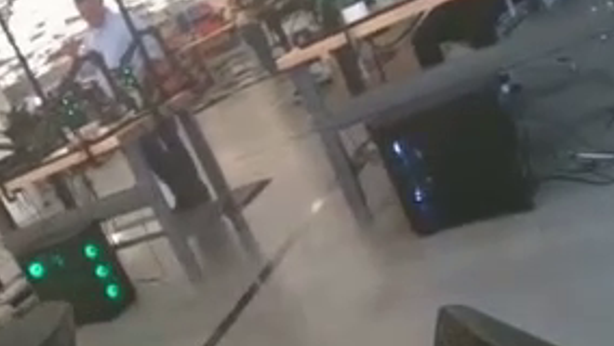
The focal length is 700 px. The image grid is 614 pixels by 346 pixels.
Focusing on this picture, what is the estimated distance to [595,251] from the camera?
2169mm

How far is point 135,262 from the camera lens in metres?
3.342

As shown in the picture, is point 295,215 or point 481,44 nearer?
point 481,44

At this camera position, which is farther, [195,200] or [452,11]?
[195,200]

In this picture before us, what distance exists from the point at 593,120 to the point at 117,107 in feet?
6.485

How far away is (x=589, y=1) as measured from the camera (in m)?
2.558

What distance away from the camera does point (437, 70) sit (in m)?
2.605

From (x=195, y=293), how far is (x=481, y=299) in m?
1.275

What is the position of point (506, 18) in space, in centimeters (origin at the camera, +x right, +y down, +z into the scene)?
(66.6, -52.1, 259.1)

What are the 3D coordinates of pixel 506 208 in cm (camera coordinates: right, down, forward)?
(69.3, 13.1, 263.8)

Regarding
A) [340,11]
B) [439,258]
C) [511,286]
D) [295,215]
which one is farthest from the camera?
[295,215]

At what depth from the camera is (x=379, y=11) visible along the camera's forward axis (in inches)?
106.75

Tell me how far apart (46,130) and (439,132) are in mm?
1828

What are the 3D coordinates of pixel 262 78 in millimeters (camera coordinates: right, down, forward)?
(-209, -418, 3242)

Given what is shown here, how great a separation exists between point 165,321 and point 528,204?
143.3cm

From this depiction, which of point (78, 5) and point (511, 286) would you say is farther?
point (78, 5)

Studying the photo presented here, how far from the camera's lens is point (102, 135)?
3.284m

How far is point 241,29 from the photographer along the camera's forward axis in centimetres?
322.3

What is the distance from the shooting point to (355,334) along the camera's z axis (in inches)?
85.40

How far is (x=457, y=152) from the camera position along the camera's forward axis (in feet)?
8.627

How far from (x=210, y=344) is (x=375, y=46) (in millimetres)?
1259

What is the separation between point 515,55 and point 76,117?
1.923 meters

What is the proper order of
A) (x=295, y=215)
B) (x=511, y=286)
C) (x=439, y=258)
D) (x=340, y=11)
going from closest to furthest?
(x=511, y=286), (x=439, y=258), (x=340, y=11), (x=295, y=215)
